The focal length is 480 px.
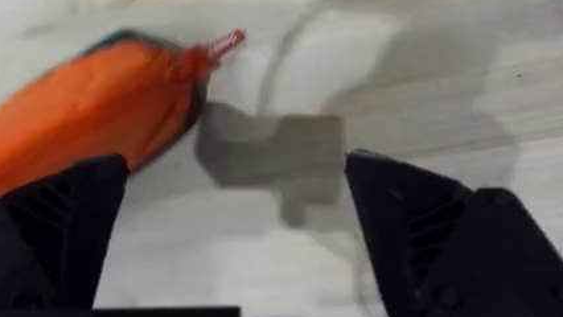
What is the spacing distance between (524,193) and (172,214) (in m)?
0.220

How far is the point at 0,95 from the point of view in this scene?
33.5 centimetres

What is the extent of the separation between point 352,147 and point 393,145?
0.024m

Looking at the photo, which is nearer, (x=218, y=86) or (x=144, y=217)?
(x=218, y=86)

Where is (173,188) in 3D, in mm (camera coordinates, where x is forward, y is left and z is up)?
(330, 75, -21)

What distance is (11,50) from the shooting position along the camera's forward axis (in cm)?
32.7

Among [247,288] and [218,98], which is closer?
[218,98]

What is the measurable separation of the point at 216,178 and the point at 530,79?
0.197 meters

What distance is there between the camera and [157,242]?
33.9 centimetres

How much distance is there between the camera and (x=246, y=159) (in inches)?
12.55

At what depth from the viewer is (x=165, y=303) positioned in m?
0.347

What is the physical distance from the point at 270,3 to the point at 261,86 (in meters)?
0.052

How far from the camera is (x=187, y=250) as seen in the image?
33.7 cm

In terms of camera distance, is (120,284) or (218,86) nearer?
(218,86)

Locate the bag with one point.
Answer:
[56, 118]

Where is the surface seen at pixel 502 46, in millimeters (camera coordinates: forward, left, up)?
(284, -124, 64)

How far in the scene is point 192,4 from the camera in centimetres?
30.4

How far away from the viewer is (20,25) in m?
0.323
